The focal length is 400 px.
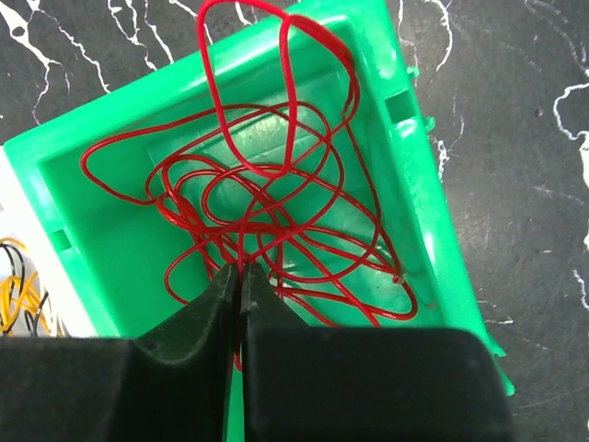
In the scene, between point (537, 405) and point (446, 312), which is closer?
point (446, 312)

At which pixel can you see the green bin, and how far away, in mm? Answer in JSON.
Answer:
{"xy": [421, 221], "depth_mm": 114}

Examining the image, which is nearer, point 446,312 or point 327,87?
point 446,312

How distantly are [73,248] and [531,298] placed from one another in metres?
0.202

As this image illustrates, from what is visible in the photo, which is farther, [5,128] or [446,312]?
[5,128]

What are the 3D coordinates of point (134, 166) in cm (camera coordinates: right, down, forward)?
(-7.0, -2.4, 16.9)

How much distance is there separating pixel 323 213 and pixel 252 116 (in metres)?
0.054

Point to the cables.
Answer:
[274, 203]

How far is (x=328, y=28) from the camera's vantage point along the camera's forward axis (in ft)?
0.341

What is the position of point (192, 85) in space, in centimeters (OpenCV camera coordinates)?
(-2.9, -3.8, 10.9)

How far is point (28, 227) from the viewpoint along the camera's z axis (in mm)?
124

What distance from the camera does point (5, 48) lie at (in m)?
0.186

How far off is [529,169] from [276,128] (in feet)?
0.373

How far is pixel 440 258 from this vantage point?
0.116 m

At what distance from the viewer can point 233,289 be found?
113 mm

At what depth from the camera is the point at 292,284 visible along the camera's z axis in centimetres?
20.1

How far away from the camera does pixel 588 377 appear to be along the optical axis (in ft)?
0.684

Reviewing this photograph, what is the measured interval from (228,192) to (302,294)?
2.42 inches

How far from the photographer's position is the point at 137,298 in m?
0.142
